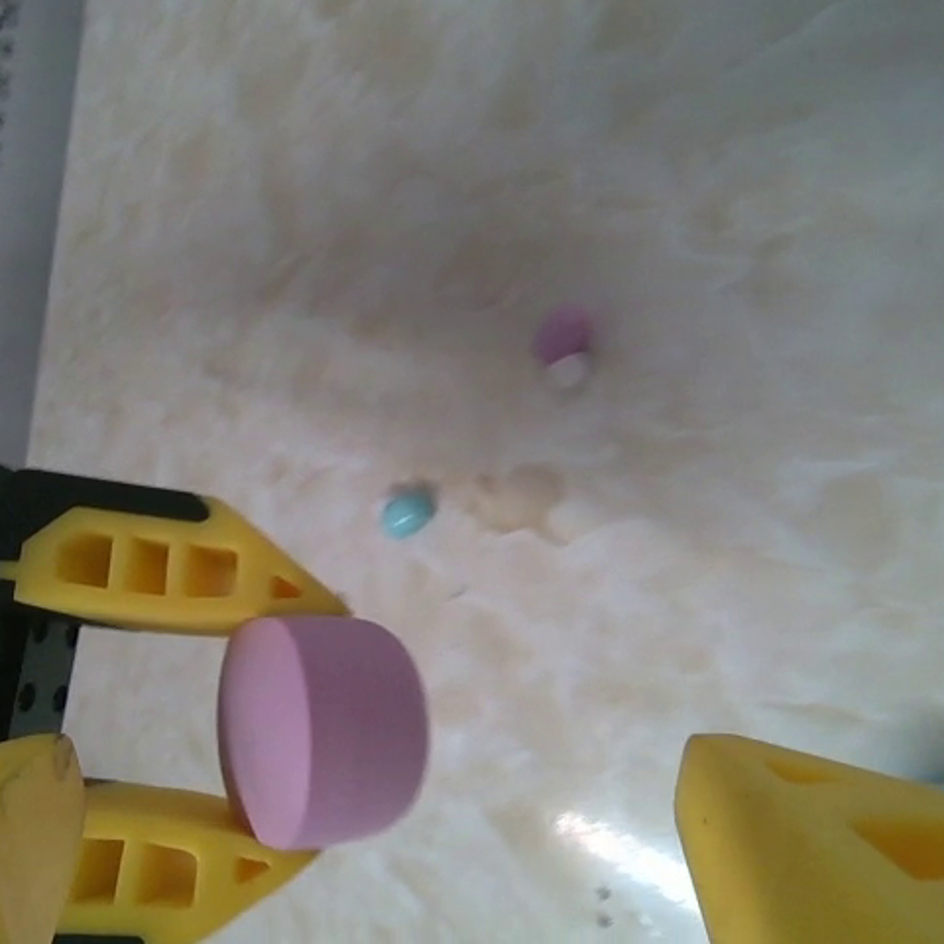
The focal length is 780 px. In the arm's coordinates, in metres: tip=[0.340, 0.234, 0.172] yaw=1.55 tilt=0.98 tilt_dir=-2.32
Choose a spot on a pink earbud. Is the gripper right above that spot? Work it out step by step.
Pink earbud: pixel (567, 341)
Going straight down, the gripper lands at: (834, 669)
Error right in the picture ≈ -0.069 m
Error up in the picture ≈ 0.104 m
Picture right, in the arm's axes = (cos(yaw), sin(yaw)) = (cos(1.55), sin(1.55)) = (0.021, 1.000)
Picture up, in the arm's axes = (-sin(yaw), cos(yaw)) = (-1.000, 0.021)
Move = error right · picture right + error up · picture up = -0.069 · (0.021, 1.000) + 0.104 · (-1.000, 0.021) = (-0.105, -0.067) m
Goal = tip + move = (0.340, 0.234) + (-0.105, -0.067) = (0.235, 0.167) m
Distance to move = √((-0.105)² + (-0.067)²) = 0.125 m
Lined up (within 0.02 m)? 0.125 ≥ 0.02, so no
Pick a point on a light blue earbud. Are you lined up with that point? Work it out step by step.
Light blue earbud: pixel (408, 514)
Going straight down, the gripper lands at: (834, 669)
Error right in the picture ≈ -0.144 m
Error up in the picture ≈ 0.051 m
Picture right, in the arm's axes = (cos(yaw), sin(yaw)) = (cos(1.55), sin(1.55)) = (0.021, 1.000)
Picture up, in the arm's axes = (-sin(yaw), cos(yaw)) = (-1.000, 0.021)
Move = error right · picture right + error up · picture up = -0.144 · (0.021, 1.000) + 0.051 · (-1.000, 0.021) = (-0.054, -0.143) m
Goal = tip + move = (0.340, 0.234) + (-0.054, -0.143) = (0.286, 0.091) m
Distance to move = √((-0.054)² + (-0.143)²) = 0.153 m
Lined up (within 0.02 m)? 0.153 ≥ 0.02, so no
